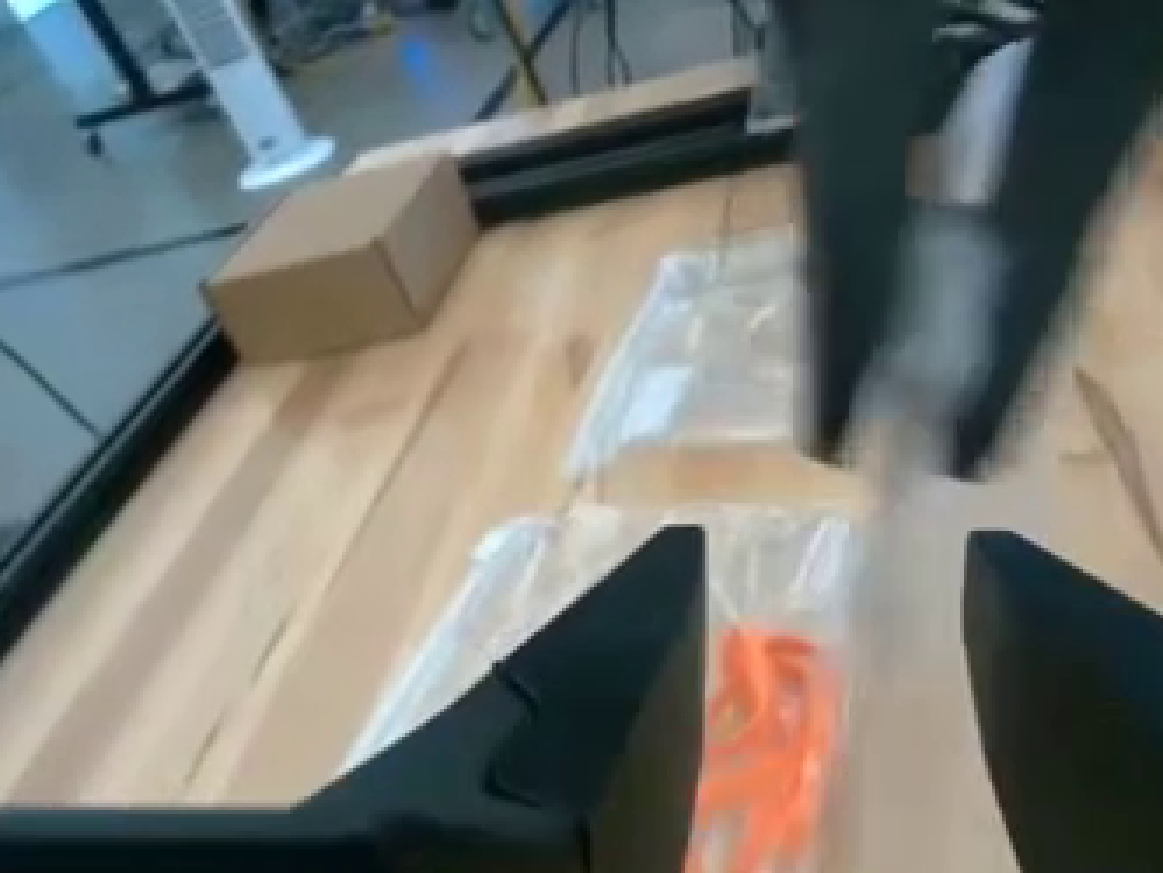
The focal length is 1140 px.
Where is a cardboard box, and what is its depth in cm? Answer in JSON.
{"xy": [337, 274], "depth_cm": 55.2}
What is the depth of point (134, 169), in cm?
381.5
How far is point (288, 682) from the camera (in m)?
0.382
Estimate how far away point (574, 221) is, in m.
0.622
